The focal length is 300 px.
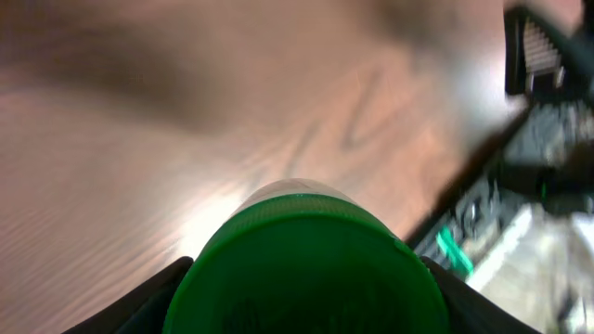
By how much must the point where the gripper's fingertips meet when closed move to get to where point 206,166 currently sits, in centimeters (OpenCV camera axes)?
(-9.2, -3.5, 20.8)

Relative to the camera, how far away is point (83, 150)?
26.4 centimetres

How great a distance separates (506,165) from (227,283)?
0.454 metres

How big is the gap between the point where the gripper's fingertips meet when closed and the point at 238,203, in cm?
23.1

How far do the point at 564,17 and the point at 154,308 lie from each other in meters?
0.718

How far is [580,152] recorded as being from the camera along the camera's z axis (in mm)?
324

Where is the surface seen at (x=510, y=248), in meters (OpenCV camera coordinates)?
(0.338, 0.129, 0.475)

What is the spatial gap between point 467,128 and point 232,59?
34.5 centimetres

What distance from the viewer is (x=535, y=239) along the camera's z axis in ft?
1.643

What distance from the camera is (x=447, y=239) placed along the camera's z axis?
39.4 cm

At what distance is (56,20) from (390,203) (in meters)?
0.392

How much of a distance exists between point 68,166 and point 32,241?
6.9 cm

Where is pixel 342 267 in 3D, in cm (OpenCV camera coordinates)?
(1.0, 2.4, 7.3)

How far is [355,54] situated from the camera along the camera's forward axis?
0.362 m

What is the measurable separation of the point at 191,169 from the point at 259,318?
247 millimetres

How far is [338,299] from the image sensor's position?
0.074 m

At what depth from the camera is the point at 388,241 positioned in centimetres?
7.3

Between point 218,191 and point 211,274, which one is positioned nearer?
point 211,274

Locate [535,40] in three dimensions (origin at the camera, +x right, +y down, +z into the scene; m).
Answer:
(0.171, -0.092, 0.216)

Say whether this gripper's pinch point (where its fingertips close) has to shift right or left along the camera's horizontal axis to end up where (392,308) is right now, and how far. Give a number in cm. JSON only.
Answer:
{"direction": "right", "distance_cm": 2.4}

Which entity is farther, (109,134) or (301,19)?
(301,19)

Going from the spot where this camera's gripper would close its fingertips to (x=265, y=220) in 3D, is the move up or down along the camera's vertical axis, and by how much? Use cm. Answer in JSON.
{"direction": "up", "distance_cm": 2.1}

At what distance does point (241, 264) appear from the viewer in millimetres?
71

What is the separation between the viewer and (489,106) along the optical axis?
0.454 m

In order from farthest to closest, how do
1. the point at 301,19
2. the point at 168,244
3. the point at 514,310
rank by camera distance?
1. the point at 514,310
2. the point at 301,19
3. the point at 168,244

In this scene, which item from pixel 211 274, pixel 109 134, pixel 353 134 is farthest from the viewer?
pixel 353 134
